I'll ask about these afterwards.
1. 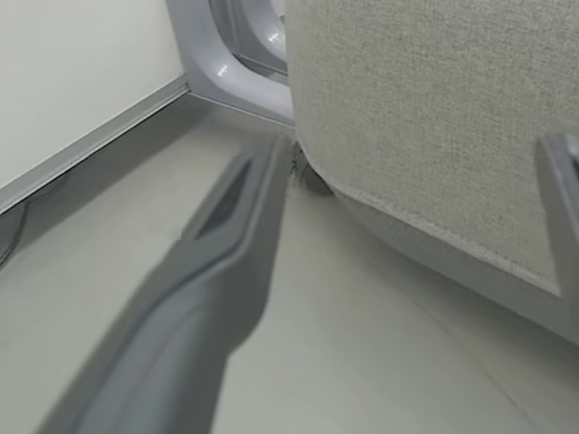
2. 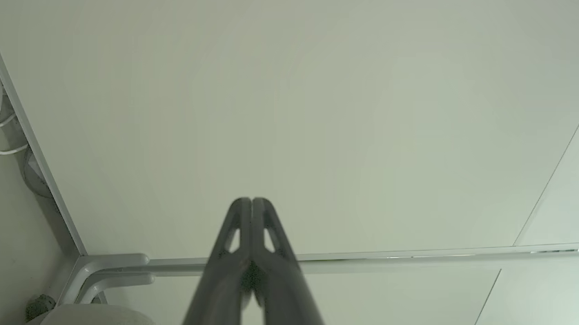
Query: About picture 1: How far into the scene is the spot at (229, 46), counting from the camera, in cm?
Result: roughly 70.3 centimeters
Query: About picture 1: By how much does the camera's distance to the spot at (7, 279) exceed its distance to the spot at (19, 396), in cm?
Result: roughly 8.7 centimeters
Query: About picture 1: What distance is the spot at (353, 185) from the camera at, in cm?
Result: roughly 44.8 centimeters
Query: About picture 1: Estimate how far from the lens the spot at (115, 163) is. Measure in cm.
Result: roughly 71.9 centimeters
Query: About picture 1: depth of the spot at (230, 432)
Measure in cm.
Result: roughly 48.8 centimeters
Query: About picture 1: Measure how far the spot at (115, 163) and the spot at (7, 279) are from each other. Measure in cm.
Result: roughly 15.3 centimeters
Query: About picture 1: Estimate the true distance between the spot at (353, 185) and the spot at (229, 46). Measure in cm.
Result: roughly 32.1 centimeters
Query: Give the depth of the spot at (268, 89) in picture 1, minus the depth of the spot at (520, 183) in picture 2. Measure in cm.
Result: -19.0 centimeters
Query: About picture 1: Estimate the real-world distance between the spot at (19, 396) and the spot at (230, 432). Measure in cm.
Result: roughly 16.3 centimeters
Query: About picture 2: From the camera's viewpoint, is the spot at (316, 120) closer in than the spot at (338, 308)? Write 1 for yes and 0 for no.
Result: 1
